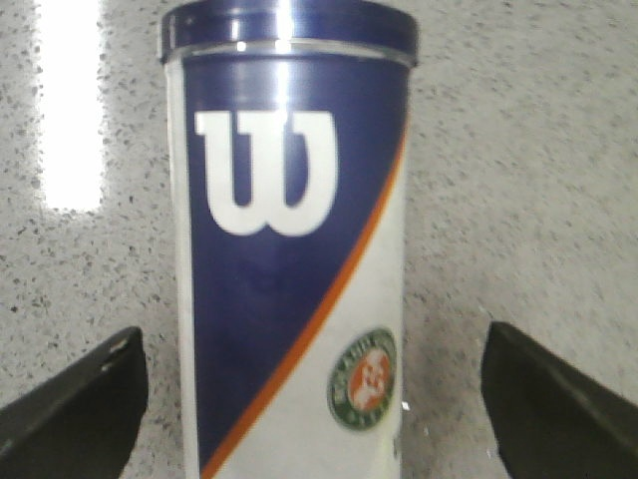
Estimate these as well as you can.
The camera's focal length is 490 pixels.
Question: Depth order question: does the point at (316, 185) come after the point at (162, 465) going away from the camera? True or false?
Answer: false

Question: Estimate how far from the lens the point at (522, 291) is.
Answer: 230 mm

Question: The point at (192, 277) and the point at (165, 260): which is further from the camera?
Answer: the point at (165, 260)

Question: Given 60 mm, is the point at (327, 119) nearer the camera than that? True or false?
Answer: false

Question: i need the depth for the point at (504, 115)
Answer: 214 mm

